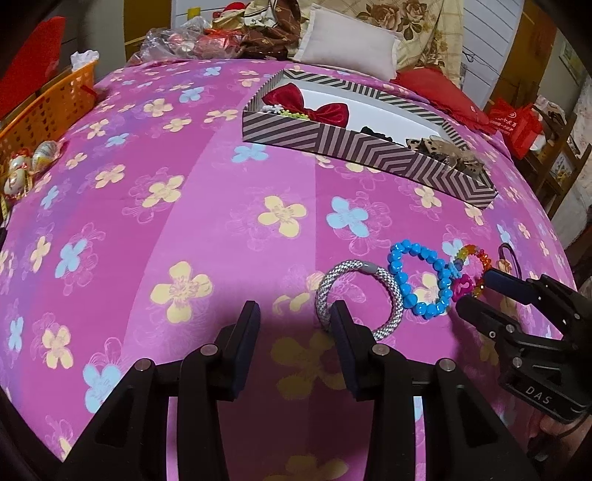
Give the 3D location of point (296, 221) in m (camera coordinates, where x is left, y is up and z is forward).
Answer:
(0.000, 0.021, 0.170)

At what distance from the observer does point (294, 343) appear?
0.400 ft

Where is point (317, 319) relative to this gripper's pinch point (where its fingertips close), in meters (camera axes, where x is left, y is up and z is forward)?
(-0.013, -0.008, 0.001)

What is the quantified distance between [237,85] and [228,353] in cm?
39.1

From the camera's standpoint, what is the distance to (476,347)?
12.9cm

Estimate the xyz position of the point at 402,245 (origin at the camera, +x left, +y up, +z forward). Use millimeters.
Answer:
(-82, 2, 163)

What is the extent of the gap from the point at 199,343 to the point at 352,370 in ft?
0.281

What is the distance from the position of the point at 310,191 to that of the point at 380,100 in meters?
0.301

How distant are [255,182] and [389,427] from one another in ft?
0.618

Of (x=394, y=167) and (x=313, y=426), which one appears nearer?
(x=313, y=426)

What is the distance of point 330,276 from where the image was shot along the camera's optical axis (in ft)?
0.463

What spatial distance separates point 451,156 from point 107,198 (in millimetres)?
367

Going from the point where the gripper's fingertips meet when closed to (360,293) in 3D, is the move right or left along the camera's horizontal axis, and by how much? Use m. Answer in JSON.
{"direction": "right", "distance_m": 0.042}

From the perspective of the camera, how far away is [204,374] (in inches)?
2.46

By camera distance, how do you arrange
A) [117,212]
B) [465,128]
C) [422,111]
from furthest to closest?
[465,128] → [422,111] → [117,212]

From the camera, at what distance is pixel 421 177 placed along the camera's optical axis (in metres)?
0.220

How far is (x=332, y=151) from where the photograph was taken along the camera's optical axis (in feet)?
0.712

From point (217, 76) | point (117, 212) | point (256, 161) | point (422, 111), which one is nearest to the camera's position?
point (117, 212)

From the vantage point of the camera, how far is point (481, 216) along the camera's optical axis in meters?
0.226

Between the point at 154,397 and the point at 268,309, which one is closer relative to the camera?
the point at 154,397

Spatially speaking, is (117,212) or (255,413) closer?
(255,413)

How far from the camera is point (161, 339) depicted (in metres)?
0.109

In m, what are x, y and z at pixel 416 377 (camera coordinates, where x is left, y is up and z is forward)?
(-0.044, -0.047, 0.064)

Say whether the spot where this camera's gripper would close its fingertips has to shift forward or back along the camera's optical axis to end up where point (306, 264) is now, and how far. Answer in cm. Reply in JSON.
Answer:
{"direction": "forward", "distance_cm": 2.1}

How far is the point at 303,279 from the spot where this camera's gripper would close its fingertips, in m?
0.022

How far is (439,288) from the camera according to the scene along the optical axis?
0.511 ft

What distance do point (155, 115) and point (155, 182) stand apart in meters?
0.173
